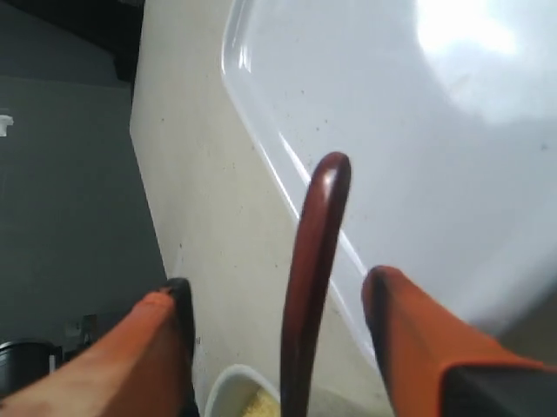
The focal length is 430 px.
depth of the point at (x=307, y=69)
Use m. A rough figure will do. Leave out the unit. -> 0.22
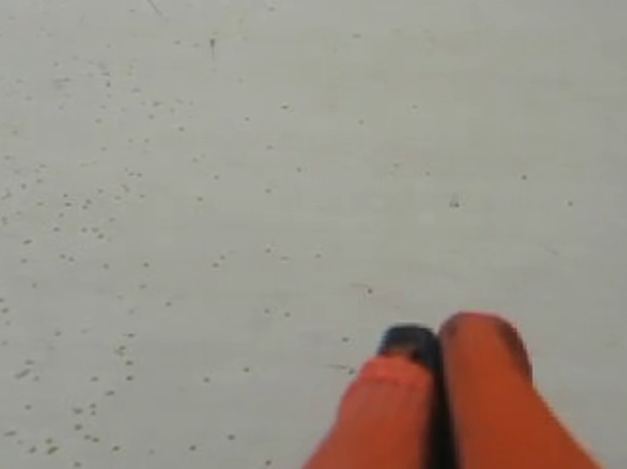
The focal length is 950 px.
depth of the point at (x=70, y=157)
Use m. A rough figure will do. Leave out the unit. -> 0.44
